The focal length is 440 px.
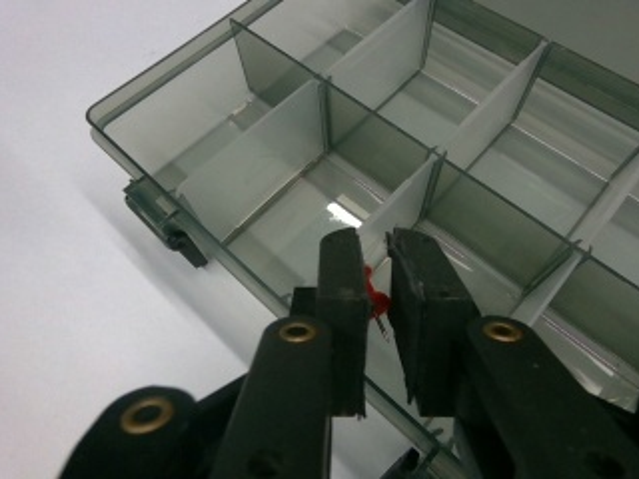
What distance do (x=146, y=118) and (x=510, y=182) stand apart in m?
0.140

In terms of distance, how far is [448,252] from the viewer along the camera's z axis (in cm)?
15.7

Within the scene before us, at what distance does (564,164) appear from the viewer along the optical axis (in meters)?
0.170

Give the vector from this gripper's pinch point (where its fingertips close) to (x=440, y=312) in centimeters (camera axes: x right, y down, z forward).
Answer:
(0.7, 0.6, -3.9)

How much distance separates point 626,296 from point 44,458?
17.8cm

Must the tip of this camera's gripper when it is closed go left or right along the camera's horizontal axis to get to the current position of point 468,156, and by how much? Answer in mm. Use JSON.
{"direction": "right", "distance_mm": 42}

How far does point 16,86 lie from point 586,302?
0.257m

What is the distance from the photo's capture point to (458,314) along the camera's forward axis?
73 millimetres

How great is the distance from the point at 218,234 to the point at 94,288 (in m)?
0.050

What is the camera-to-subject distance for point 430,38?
18.3 centimetres

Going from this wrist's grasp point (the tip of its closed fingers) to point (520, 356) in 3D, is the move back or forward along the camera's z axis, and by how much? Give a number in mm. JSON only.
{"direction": "back", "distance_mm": 50}

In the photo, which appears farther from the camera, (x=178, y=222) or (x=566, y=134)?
(x=566, y=134)

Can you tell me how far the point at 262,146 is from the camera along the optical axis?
0.475 feet

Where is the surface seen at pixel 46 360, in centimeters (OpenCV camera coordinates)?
(-9.3, 4.1, 15.2)

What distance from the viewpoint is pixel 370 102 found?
7.19 inches

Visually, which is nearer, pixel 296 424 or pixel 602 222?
pixel 296 424

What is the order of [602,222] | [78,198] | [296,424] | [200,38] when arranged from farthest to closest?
[78,198] → [200,38] → [602,222] → [296,424]

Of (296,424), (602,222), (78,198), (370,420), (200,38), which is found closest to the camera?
(296,424)

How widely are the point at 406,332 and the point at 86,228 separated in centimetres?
14.4

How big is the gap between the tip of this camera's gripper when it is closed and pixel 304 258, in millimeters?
53

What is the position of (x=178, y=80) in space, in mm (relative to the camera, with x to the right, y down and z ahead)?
(-52, -58, 161)

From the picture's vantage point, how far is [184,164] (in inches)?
7.22

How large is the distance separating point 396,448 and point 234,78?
5.98 inches

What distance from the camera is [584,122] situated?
0.576 ft

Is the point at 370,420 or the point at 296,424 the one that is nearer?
the point at 296,424

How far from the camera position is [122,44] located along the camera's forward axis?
220mm

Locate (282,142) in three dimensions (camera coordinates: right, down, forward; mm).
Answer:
(-13, -34, 152)
